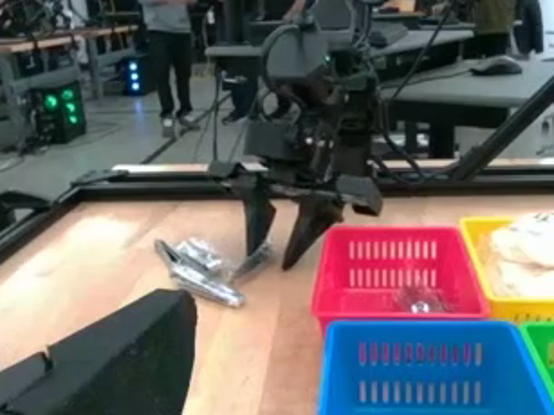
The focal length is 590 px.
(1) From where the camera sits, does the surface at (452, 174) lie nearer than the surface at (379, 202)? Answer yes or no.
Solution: no
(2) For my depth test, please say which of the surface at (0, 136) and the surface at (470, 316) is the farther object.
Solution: surface at (0, 136)
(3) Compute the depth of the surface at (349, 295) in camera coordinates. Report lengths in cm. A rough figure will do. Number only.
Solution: 54
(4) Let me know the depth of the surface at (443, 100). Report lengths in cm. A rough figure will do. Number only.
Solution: 117
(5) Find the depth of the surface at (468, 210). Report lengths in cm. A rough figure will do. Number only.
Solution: 72
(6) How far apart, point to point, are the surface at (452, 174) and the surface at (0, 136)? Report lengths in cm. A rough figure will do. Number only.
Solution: 391
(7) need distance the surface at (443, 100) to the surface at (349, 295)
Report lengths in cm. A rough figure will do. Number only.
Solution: 75
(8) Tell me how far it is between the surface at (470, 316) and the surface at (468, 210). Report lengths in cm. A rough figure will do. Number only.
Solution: 35
